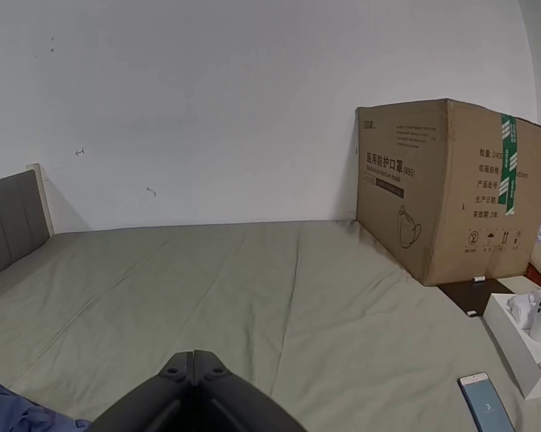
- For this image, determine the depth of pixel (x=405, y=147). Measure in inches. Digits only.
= 33.1
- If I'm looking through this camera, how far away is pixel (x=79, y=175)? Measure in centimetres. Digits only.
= 109.5
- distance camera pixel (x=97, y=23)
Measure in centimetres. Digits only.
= 90.4
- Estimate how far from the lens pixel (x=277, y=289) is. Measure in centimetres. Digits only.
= 71.3
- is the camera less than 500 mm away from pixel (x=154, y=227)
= nope
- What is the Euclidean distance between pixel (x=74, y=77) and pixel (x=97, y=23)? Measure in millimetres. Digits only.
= 277
